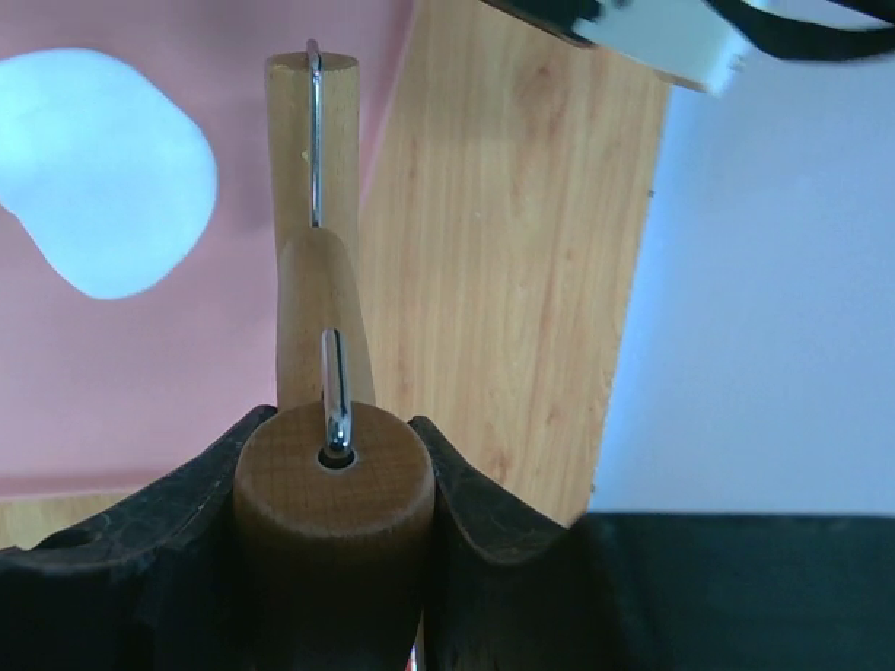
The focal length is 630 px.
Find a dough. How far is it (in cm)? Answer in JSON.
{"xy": [82, 146], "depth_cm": 26.2}
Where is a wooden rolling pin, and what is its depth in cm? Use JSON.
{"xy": [334, 485], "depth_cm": 9.3}
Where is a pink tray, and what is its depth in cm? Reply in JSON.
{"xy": [9, 390], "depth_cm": 27.9}
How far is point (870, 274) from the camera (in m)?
0.434
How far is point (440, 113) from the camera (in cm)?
37.0
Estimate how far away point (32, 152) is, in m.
0.252
